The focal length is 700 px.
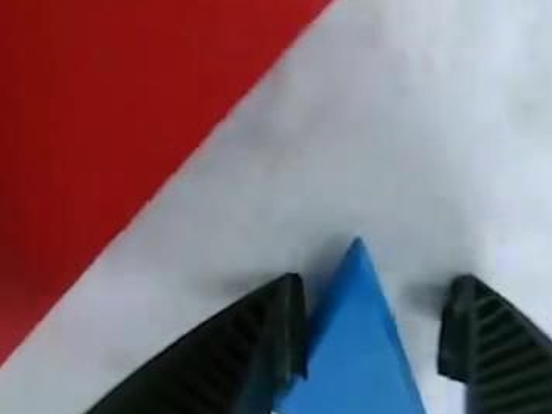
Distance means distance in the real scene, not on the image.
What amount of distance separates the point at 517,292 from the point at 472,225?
15mm

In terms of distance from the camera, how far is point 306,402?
0.406ft

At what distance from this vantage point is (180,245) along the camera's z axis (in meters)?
0.119

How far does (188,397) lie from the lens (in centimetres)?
9.8

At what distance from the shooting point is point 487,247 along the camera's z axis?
0.370 ft

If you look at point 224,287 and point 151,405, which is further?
point 224,287

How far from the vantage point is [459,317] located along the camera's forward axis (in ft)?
0.354

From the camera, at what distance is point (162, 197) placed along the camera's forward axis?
11.6 cm

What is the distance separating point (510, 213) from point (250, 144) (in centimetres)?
4.3

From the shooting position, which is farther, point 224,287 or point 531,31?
point 224,287

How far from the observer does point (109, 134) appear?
10.6 centimetres

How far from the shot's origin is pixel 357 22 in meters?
0.100

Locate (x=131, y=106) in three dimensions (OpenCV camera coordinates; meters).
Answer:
(-0.021, -0.015, 0.104)

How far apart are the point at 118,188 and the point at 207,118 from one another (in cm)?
1.8

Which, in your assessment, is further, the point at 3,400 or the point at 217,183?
the point at 3,400

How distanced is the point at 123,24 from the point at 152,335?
56mm

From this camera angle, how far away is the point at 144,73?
102 millimetres

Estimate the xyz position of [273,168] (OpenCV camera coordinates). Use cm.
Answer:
(0.0, -0.6, 11.1)

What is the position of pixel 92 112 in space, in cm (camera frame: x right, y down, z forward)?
(-2.7, -1.4, 10.5)

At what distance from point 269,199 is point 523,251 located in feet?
0.140
